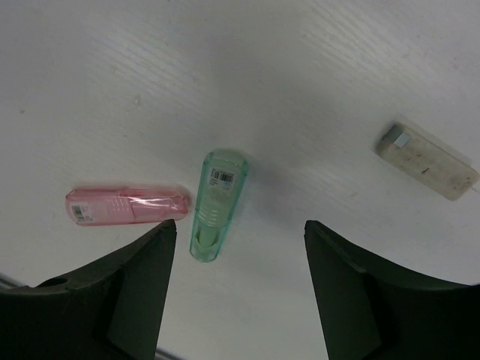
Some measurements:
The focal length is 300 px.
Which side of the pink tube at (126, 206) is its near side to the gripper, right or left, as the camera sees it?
Right
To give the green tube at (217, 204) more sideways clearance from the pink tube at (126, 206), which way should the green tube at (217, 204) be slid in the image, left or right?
Right
